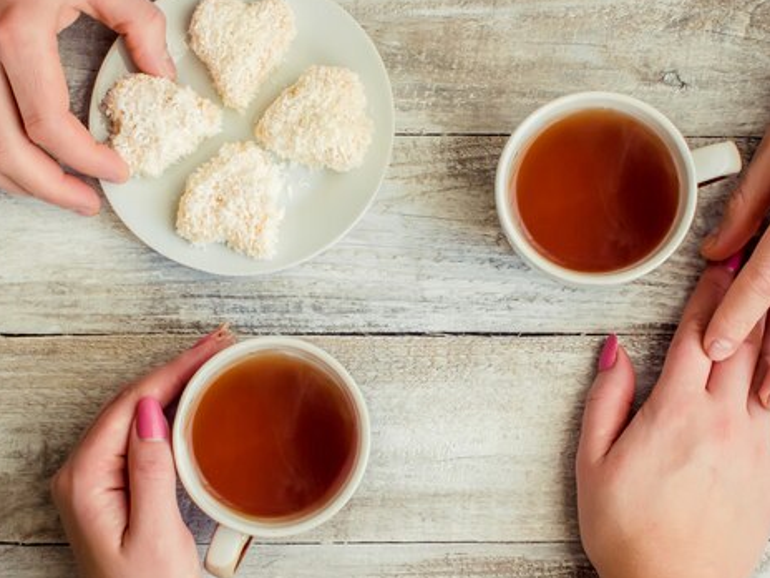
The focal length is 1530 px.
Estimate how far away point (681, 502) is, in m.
0.69
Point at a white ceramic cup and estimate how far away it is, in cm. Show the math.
Location: (677, 150)
Edge pixels: (495, 200), (740, 163)
Apparent size = √((740 − 495)² + (200 − 163)²) = 248 px
Real size ≈ 10.9 cm
Depth = focal length × real size ÷ apparent size = 1530 × 10.9 ÷ 248 = 67.2 cm
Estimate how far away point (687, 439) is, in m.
0.69
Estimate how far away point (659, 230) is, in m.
0.67
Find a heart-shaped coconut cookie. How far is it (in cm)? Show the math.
Location: (156, 122)
Edge pixels: (105, 115), (219, 127)
Apparent size = √((219 − 105)² + (127 − 115)²) = 115 px
Real size ≈ 5.1 cm
Depth = focal length × real size ÷ apparent size = 1530 × 5.1 ÷ 115 = 67.9 cm
